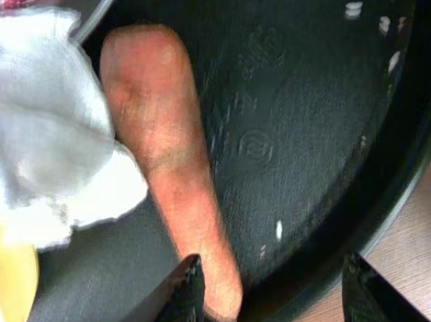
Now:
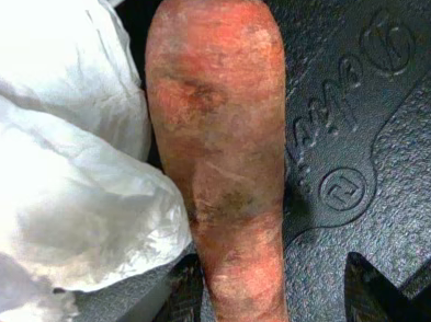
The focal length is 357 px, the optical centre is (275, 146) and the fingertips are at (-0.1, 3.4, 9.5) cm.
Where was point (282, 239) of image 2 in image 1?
[213, 179]
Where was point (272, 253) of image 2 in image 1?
[202, 188]
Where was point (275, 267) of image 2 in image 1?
[208, 197]
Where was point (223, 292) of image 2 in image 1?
[173, 218]
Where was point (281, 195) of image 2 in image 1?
[202, 149]
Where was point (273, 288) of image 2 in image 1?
[208, 213]
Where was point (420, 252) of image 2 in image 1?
[320, 183]
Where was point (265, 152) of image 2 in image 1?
[183, 120]
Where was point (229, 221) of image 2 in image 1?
[168, 167]
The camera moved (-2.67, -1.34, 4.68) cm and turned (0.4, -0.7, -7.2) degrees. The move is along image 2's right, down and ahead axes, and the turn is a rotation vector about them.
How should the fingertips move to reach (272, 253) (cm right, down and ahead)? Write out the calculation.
In image 1: (202, 188)
Lens distortion: small
Without the rotation = (202, 188) rotated by (-0.4, 0.7, 7.2) degrees = (202, 181)
Shift in y = 181 − 253 = -72 px
Pixels from centre = 181 − 146 = 35 px
Depth = (focal length × move down − pixels from centre × move ahead) ÷ shift = (357 × (-1.34) − 35 × 4.68) ÷ (-72) = (-478.38 − 163.8) ÷ (-72) = -642.18 ÷ (-72) = 8.9 cm
Right of the camera = (x − centre x) × depth ÷ focal length = (272 − 275) × 8.9 ÷ 357 = -0.1 cm
Down from the camera = (y − centre y) × depth ÷ focal length = (253 − 146) × 8.9 ÷ 357 = 2.7 cm
From the fingertips = (right, down, depth) − fingertips = (-0.1, 2.7, 8.9) − (-0.1, 3.4, 9.5) = (0.0, -0.7, -0.6) cm
Between the fingers? yes
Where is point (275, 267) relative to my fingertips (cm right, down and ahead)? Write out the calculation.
In image 1: (208, 197)
Lens distortion: small
Without the rotation = (208, 197) rotated by (-0.4, 0.7, 7.2) degrees = (206, 191)
Shift in y = 191 − 267 = -76 px
Pixels from centre = 191 − 146 = 45 px
Depth = (focal length × move down − pixels from centre × move ahead) ÷ shift = (357 × (-1.34) − 45 × 4.68) ÷ (-76) = (-478.38 − 210.6) ÷ (-76) = -688.98 ÷ (-76) = 9.1 cm
Right of the camera = (x − centre x) × depth ÷ focal length = (275 − 275) × 9.1 ÷ 357 = 0.0 cm
Down from the camera = (y − centre y) × depth ÷ focal length = (267 − 146) × 9.1 ÷ 357 = 3.1 cm
From the fingertips = (right, down, depth) − fingertips = (0.0, 3.1, 9.1) − (-0.1, 3.4, 9.5) = (0.1, -0.3, -0.4) cm
Between the fingers? yes
